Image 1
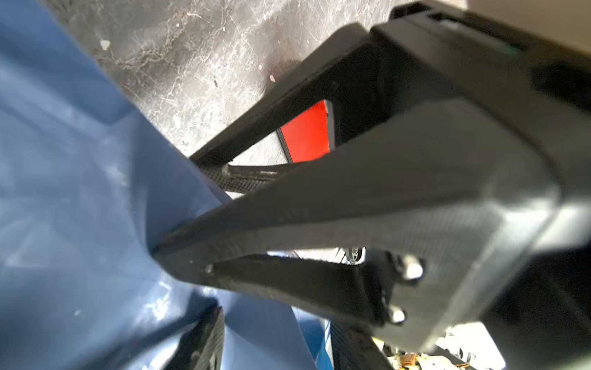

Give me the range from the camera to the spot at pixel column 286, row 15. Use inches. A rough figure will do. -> approx. 7in
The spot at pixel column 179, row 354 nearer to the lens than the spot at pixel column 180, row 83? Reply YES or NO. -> YES
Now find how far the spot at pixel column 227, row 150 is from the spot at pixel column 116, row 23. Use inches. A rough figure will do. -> approx. 3in
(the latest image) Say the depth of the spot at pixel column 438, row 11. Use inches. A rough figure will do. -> approx. 3in
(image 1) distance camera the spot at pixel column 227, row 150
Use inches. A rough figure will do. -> approx. 3in
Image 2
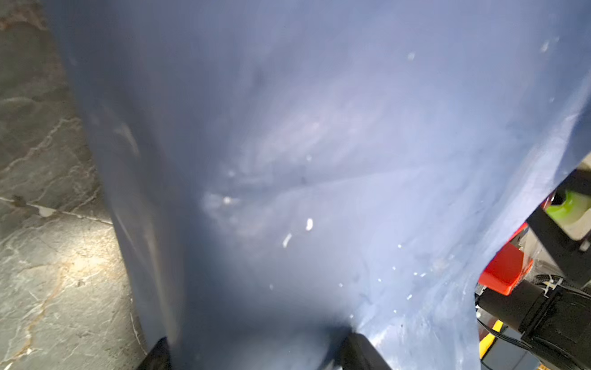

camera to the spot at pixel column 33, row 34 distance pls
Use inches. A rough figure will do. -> approx. 3in
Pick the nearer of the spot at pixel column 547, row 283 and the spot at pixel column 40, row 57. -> the spot at pixel column 40, row 57
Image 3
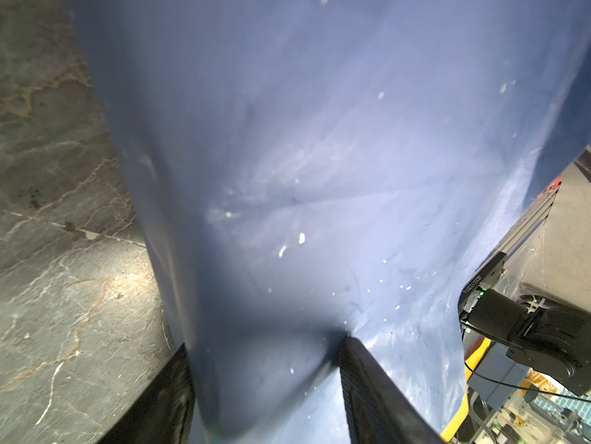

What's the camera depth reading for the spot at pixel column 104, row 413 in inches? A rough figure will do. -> approx. 5in
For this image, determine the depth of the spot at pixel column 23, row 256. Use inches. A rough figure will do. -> approx. 3in
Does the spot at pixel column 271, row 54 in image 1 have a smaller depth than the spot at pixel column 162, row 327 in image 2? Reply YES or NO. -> NO
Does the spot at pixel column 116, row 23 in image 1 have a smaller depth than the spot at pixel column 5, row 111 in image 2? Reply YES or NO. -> NO
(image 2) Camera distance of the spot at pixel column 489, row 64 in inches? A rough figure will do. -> approx. 2in
